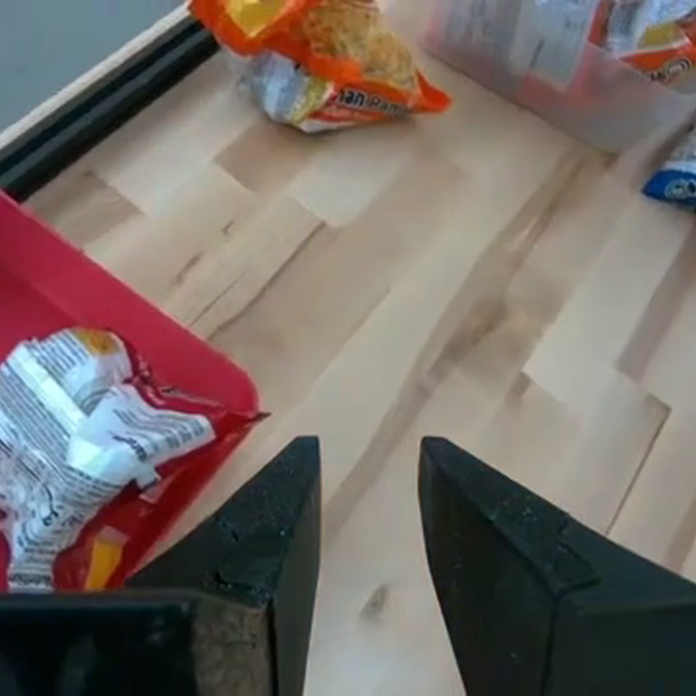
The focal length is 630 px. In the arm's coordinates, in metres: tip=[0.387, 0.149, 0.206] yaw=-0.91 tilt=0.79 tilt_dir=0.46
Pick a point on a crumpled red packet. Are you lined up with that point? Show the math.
Crumpled red packet: at (68, 443)
Going straight down, the gripper lands at: (253, 572)
Offset right in the image ≈ -0.076 m
Offset up in the image ≈ 0.035 m
Image right, in the arm's axes = (cos(yaw), sin(yaw)) = (cos(-0.91), sin(-0.91)) = (0.614, -0.790)
Image up, in the arm's axes = (-sin(yaw), cos(yaw)) = (0.790, 0.614)
Move = offset right × image right + offset up × image up = -0.076 × (0.614, -0.790) + 0.035 × (0.790, 0.614) = (-0.019, 0.082) m
Target = tip + move = (0.387, 0.149) + (-0.019, 0.082) = (0.368, 0.231) m
Distance to move = √((-0.019)² + 0.082²) = 0.084 m
Lined up (within 0.02 m)? 0.084 ≥ 0.02, so no
